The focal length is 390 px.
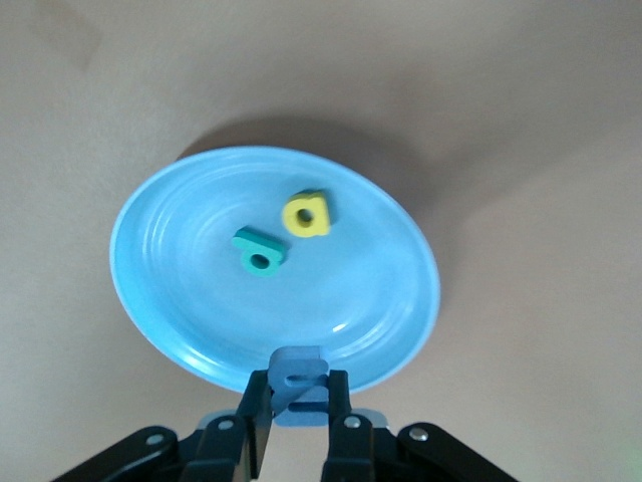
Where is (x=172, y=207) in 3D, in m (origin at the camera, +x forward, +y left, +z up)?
(0.222, 0.087, 0.022)

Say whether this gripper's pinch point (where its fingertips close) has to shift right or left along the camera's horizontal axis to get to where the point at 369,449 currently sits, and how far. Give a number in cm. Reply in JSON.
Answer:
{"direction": "right", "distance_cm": 2.2}

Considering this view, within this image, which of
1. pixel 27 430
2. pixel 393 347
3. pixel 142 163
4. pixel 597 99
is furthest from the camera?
pixel 27 430

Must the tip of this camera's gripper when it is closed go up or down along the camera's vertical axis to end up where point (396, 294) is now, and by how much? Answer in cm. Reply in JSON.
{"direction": "up", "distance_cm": 3.1}

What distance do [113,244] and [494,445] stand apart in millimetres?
350

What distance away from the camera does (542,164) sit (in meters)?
0.20

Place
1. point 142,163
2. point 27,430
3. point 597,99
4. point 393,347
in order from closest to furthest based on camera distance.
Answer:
point 597,99, point 142,163, point 393,347, point 27,430

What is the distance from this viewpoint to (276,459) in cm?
39.5

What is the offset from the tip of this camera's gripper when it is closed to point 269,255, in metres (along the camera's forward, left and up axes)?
(0.068, 0.022, 0.056)

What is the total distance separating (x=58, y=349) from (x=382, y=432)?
0.32 metres

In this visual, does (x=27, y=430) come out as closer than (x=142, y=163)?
No

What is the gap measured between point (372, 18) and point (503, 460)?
0.38 metres

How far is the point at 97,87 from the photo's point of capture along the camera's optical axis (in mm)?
197

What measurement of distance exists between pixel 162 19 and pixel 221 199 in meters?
0.09

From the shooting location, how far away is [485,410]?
0.32 metres

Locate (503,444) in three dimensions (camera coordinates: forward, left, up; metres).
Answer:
(0.344, -0.160, -0.178)

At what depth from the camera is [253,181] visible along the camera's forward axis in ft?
0.69

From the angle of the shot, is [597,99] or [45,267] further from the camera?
[45,267]

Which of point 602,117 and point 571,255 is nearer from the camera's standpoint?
point 602,117

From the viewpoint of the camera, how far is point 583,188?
0.670 feet

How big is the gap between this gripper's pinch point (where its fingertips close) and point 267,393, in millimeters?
19

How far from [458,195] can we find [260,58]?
124mm

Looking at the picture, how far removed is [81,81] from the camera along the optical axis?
196 mm

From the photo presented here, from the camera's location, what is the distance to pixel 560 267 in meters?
0.23

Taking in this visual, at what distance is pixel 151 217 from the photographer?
0.730 feet

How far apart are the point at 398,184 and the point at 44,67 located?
191mm

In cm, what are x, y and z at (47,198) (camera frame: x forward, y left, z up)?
(23.8, 17.1, 2.9)
